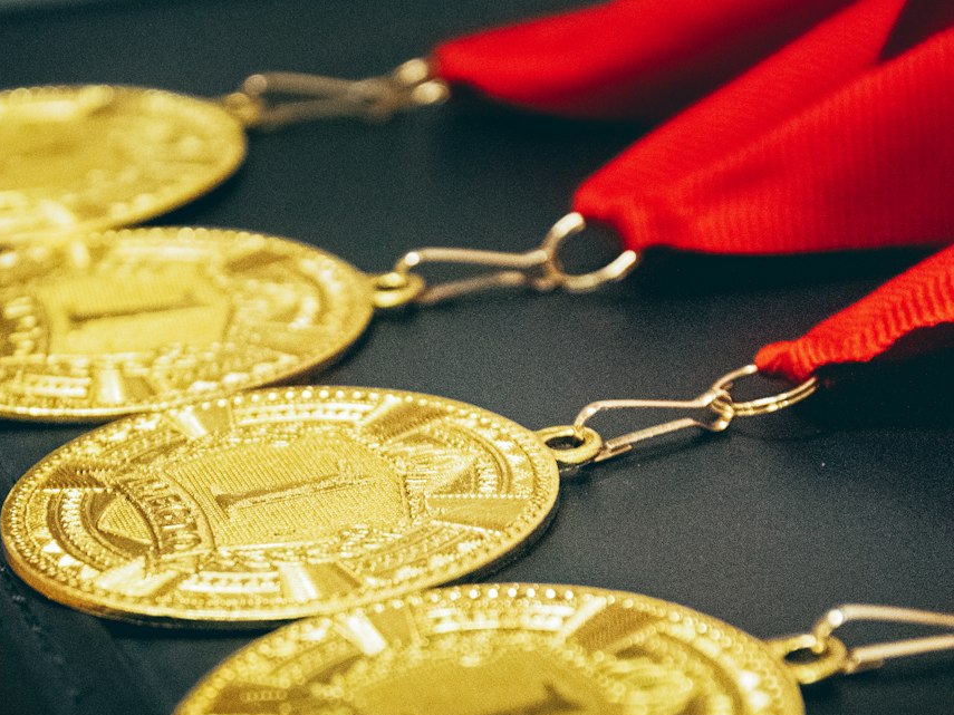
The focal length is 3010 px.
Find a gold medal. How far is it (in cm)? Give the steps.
Pixel: (302, 496)
Edges: (8, 543), (810, 383)
Size in pixels = sqrt((810 - 8)**2 + (543 - 383)**2) = 818 px
Real size ~ 7.1 cm
Distance = focal length * real size / size in pixels = 3010 * 7.1 / 818 = 26.1 cm
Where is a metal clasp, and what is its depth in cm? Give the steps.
Pixel: (693, 416)
Edges: (546, 443), (817, 383)
Size in pixels = sqrt((817 - 546)**2 + (443 - 383)**2) = 278 px
Real size ~ 2.6 cm
Distance = focal length * real size / size in pixels = 3010 * 2.6 / 278 = 28.2 cm
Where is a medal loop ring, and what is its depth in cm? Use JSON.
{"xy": [767, 402], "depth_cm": 28.5}
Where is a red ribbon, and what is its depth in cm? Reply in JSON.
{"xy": [673, 30], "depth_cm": 35.2}
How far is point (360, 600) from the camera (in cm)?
24.7
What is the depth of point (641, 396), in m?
0.290
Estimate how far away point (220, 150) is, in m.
0.355
